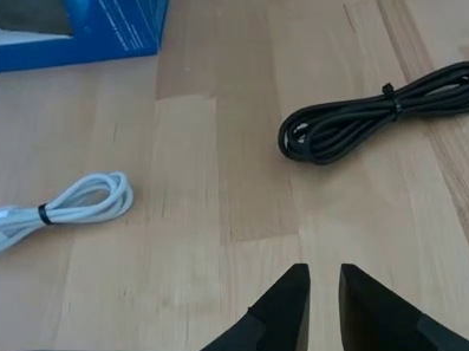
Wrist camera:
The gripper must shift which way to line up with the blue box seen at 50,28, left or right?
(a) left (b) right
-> a
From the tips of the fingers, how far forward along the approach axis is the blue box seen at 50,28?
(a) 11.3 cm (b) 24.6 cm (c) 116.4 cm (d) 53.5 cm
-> b
